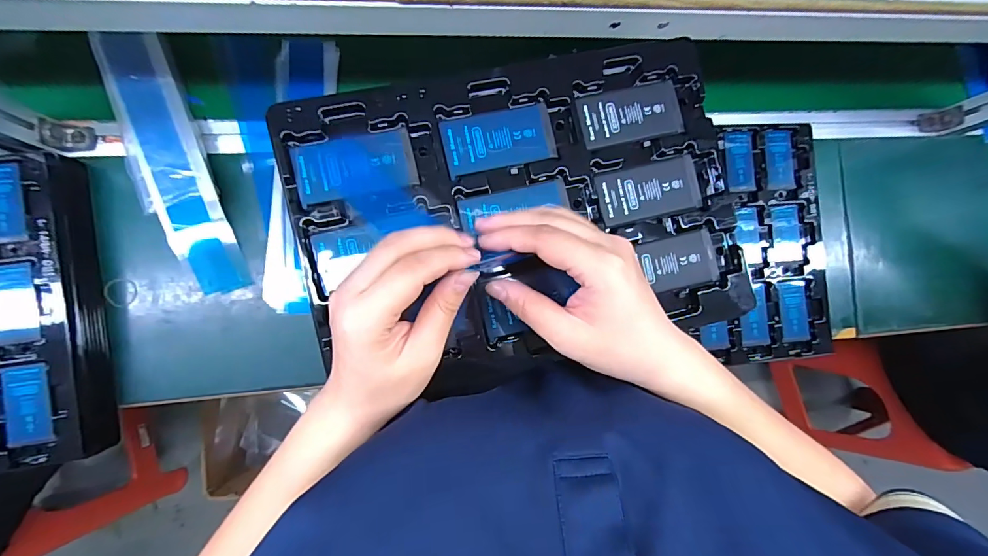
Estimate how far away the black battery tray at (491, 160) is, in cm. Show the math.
Endpoints: (299, 249), (727, 175)
Physical size ~ 33.1 cm
Size in the image = sqrt((727 - 299)**2 + (249 - 175)**2) = 434 px
Focal length ~ 420 px
Depth = focal length * physical size / size in the image = 420 * 33.1 / 434 = 32.0 cm
